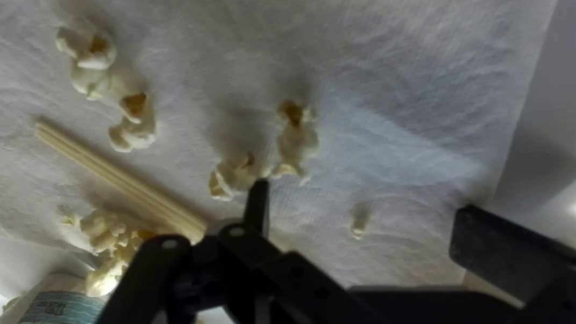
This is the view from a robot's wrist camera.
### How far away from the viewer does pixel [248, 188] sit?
Approximately 15.3 cm.

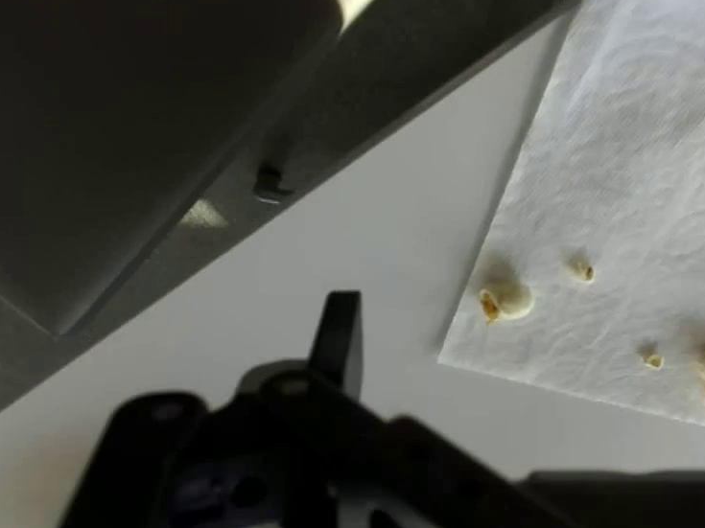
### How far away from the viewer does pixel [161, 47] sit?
Approximately 51.7 cm.

